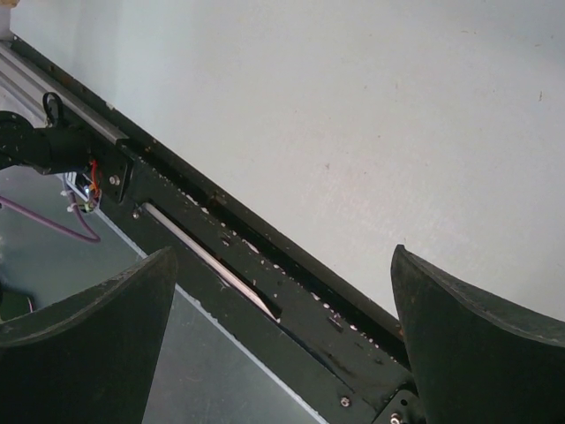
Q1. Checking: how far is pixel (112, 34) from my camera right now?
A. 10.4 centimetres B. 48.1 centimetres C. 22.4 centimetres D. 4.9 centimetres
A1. B.

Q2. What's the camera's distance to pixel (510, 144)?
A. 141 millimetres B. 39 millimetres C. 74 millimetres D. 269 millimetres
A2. D.

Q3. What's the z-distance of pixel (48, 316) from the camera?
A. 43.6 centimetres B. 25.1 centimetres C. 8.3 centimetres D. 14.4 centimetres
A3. C.

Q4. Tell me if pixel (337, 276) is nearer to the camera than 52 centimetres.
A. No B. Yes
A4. B.

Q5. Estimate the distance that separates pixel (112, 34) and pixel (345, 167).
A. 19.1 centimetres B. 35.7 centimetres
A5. B.

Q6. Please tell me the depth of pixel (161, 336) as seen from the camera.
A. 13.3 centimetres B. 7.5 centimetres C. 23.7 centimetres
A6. A.

